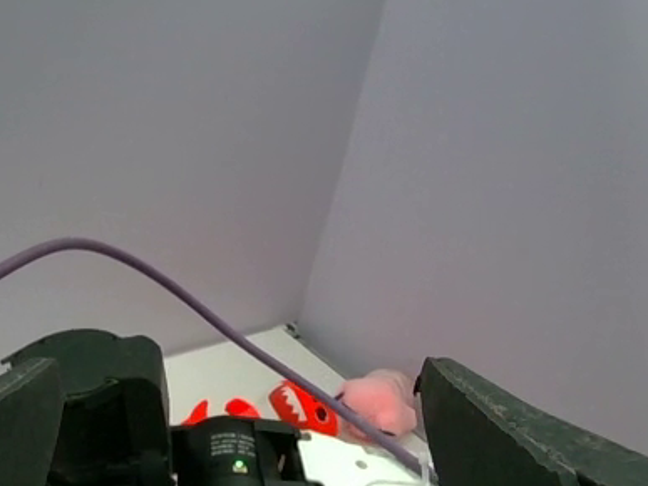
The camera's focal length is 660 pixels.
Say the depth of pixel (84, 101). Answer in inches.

approximately 30.5 inches

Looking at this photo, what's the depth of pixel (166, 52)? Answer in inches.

approximately 32.4 inches

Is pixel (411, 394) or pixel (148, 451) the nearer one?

pixel (148, 451)

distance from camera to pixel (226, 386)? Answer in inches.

approximately 40.6 inches

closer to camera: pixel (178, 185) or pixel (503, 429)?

pixel (503, 429)

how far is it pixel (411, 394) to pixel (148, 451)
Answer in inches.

approximately 31.7 inches

